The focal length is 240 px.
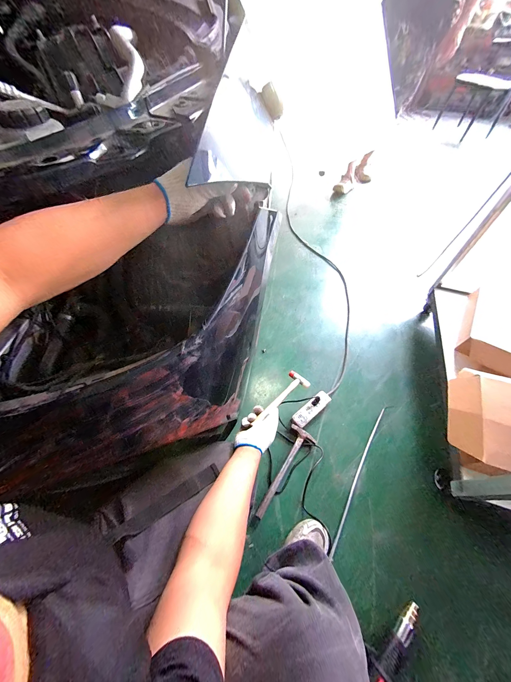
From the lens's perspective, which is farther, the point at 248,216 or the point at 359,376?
the point at 359,376

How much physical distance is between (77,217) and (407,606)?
108.9cm

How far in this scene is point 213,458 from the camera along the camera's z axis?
561 mm

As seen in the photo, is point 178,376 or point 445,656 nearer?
point 178,376

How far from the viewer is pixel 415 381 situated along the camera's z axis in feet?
3.342

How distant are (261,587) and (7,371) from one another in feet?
1.830

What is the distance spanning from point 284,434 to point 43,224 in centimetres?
82.6

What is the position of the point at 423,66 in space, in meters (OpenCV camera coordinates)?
(1.068, -1.738, 1.508)

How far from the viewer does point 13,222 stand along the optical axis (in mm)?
281

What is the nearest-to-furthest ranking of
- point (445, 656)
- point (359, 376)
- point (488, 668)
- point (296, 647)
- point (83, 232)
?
point (296, 647), point (83, 232), point (488, 668), point (445, 656), point (359, 376)

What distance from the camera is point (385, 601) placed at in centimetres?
62.1

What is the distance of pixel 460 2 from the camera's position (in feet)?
4.247

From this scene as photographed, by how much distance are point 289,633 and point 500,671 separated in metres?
0.726

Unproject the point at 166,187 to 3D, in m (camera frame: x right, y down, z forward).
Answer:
(-0.142, -0.246, 0.380)

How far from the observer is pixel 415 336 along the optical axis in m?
1.179

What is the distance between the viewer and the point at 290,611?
0.926 ft

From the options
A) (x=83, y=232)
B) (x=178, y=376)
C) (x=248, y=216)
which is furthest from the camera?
(x=248, y=216)

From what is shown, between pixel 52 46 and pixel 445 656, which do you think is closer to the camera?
pixel 52 46

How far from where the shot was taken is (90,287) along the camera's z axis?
1.693ft

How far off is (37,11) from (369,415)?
1339 millimetres

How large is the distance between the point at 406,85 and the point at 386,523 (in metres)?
2.503

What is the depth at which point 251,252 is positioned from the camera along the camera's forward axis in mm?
460

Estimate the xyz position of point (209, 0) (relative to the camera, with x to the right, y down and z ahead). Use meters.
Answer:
(-0.123, -0.921, 0.643)
